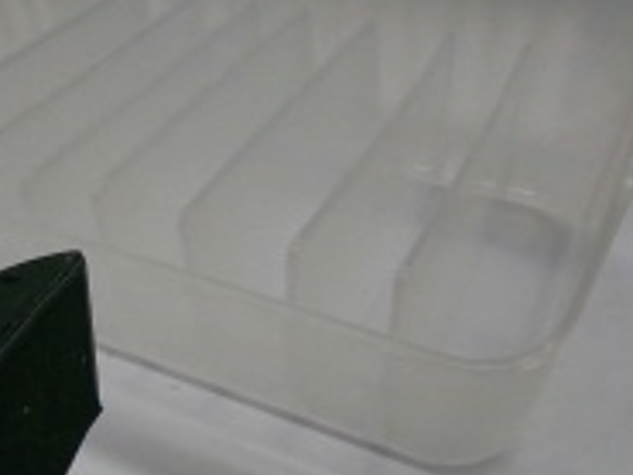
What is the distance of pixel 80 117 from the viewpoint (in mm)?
232

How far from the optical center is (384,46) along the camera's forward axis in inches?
10.41

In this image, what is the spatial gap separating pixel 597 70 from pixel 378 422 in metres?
0.137

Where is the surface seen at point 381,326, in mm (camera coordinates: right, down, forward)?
(20, 28, 231)

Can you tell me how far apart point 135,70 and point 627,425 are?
0.620 ft

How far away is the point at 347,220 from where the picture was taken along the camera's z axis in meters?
0.189

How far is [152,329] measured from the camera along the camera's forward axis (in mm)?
202

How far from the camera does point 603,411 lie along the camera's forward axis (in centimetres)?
20.7

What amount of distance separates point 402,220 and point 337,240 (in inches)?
3.11

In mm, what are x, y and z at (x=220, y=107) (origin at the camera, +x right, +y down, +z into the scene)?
(-29, -40, 230)

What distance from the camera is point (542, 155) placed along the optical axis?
0.867 feet

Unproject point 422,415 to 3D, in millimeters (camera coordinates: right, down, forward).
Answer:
(25, 42, 174)

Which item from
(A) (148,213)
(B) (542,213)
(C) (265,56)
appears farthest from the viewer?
(B) (542,213)

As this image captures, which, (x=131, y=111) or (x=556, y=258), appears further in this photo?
(x=556, y=258)

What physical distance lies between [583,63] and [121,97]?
0.150 m

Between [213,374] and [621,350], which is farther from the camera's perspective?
[621,350]

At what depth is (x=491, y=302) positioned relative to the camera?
241 millimetres

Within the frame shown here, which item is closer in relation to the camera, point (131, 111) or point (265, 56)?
point (131, 111)

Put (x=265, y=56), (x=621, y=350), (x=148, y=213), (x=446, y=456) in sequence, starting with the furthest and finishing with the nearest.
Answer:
(x=265, y=56) > (x=621, y=350) > (x=148, y=213) > (x=446, y=456)

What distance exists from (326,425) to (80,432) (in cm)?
11.3

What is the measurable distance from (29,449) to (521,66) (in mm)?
196

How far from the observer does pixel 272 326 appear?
0.578 ft

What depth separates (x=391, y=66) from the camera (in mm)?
267
